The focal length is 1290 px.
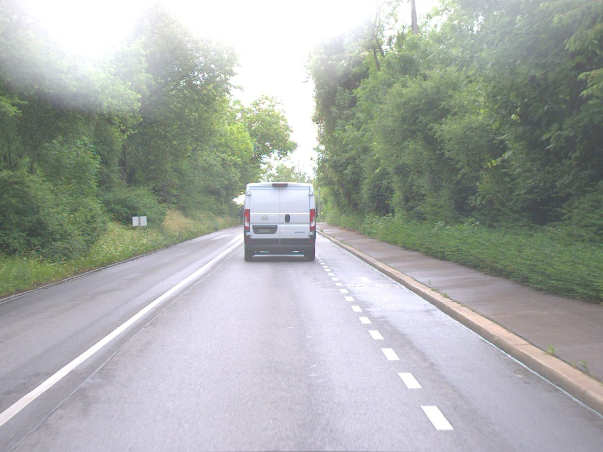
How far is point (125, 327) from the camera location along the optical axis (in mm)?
16381

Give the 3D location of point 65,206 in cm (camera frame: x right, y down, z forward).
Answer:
(-597, -50, 3265)

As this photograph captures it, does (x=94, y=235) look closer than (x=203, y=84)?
Yes

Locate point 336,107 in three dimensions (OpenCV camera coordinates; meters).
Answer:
(1.91, -6.45, 70.68)

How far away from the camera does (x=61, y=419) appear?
9218 millimetres

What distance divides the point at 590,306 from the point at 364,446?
8.60 meters

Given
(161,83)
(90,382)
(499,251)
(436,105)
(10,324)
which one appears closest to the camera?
(90,382)

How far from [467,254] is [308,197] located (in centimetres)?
804

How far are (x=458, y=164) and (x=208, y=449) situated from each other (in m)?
26.3

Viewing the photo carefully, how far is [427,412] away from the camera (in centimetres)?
948

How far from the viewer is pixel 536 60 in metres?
22.0

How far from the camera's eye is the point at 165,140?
249 feet

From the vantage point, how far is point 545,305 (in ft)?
54.9

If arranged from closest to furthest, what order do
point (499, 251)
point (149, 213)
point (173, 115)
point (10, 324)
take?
point (10, 324)
point (499, 251)
point (149, 213)
point (173, 115)

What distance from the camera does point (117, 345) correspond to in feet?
46.8

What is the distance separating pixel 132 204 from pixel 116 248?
19031mm

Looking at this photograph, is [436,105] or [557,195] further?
[436,105]

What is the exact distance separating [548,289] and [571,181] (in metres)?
3.12

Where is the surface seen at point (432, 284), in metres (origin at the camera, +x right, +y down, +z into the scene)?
(2.28, 1.01, 22.44)

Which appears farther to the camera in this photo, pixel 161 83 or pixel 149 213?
pixel 161 83

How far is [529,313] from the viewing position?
15.8 meters

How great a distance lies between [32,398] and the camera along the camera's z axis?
33.9 feet

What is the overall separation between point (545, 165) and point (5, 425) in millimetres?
17267
